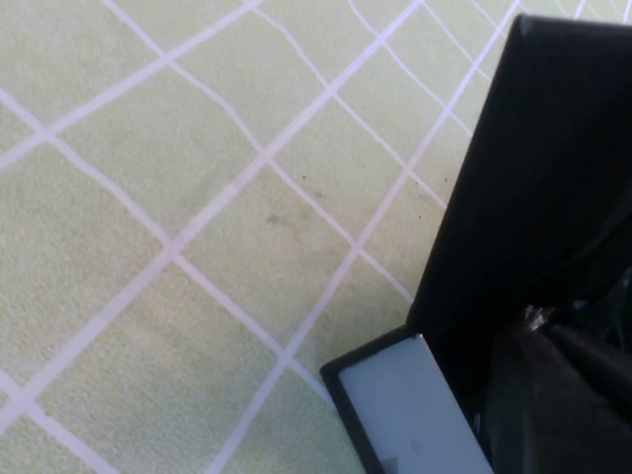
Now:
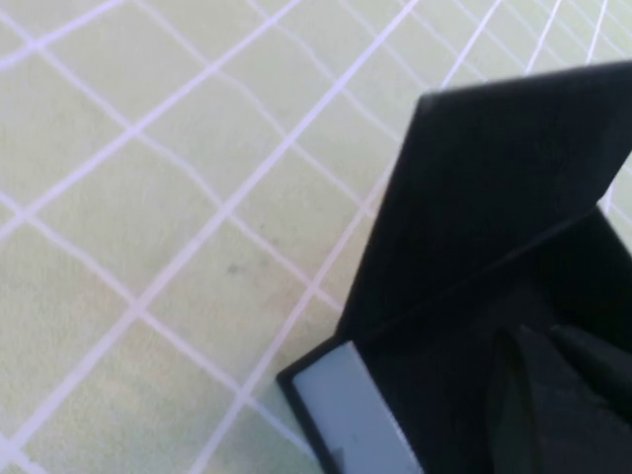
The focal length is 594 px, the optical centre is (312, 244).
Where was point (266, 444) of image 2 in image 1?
[311, 413]
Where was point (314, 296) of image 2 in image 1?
[358, 257]
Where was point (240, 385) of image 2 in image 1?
[282, 346]
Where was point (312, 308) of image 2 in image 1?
[357, 269]
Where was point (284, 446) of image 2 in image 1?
[331, 417]
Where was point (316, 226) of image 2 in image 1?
[359, 183]
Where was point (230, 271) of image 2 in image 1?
[271, 221]
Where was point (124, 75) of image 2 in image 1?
out of view
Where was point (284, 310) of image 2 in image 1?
[328, 269]
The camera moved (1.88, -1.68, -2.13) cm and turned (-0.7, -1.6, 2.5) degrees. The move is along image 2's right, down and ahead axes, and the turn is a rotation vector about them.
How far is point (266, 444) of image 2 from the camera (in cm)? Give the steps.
In image 1: (311, 413)
Lens distortion: small
Without the rotation = (311, 413) rotated by (0.7, 1.6, -2.5) degrees = (335, 405)
Disparity in x = 335 - 266 = 69 px
Pixels from centre = 335 - 312 = 23 px
Depth = (focal length · move right - pixels from centre · move ahead) / disparity = (594 · 1.88 - 23 · (-2.13)) / 69 = (1116.72 - (-48.99)) / 69 = 1165.71 / 69 = 16.9 cm
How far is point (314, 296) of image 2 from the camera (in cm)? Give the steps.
In image 1: (358, 257)
Lens distortion: small
Without the rotation = (358, 257) rotated by (0.7, 1.6, -2.5) degrees = (375, 247)
Disparity in x = 375 - 314 = 61 px
Pixels from centre = 375 - 312 = 63 px
Depth = (focal length · move right - pixels from centre · move ahead) / disparity = (594 · 1.88 - 63 · (-2.13)) / 61 = (1116.72 - (-134.19)) / 61 = 1250.91 / 61 = 20.5 cm
